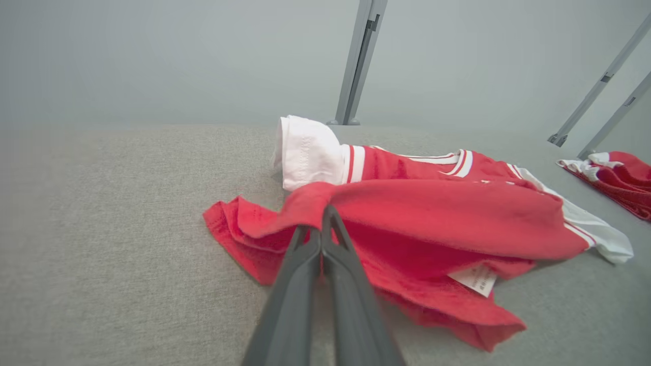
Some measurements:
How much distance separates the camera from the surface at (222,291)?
Roughly 16.7 cm from the viewpoint.

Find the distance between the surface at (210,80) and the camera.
Around 55.7 cm.

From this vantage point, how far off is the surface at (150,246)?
Looks like 18.2 cm.

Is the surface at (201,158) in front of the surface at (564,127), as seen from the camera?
Yep

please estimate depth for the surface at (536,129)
Roughly 100.5 cm from the viewpoint.

